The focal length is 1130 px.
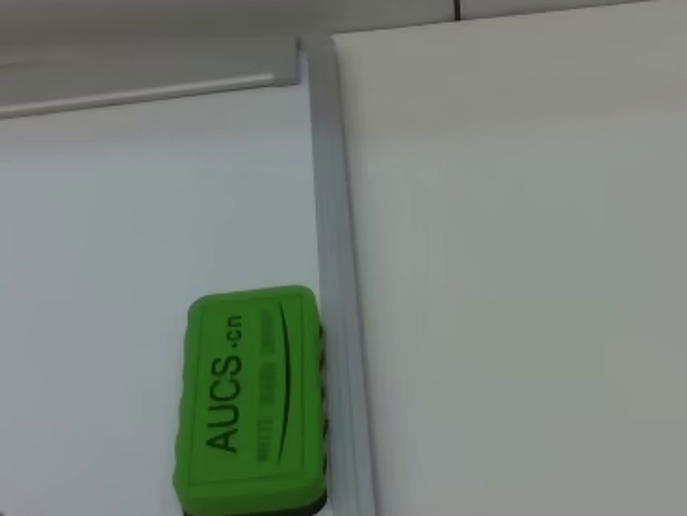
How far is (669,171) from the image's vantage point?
0.565 m

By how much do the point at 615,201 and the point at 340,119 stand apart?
15.8 centimetres

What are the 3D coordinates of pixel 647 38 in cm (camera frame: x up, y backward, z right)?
(12.6, -64.8, 17.4)

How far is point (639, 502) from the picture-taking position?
0.435 metres

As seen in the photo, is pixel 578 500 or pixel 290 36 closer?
pixel 578 500

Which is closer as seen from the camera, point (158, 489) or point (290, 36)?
point (158, 489)

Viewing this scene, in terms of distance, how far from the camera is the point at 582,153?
0.583 metres

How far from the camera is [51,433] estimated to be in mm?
488

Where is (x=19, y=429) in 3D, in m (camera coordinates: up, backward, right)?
(-0.074, -0.491, -0.139)

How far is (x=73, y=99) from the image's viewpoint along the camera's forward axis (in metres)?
0.658

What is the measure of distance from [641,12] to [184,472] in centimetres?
39.9

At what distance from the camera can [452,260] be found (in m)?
0.537

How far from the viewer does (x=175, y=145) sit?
24.35 inches

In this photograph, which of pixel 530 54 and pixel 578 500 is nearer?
pixel 578 500

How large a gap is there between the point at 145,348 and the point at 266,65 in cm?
21.6

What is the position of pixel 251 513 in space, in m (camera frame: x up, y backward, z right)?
(-0.099, -0.437, -0.035)

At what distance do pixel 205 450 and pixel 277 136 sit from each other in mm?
222

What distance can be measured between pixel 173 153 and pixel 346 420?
0.213 m

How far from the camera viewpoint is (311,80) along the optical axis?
64.9cm

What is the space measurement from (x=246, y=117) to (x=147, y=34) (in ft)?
0.365

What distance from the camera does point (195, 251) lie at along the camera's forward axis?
0.558m
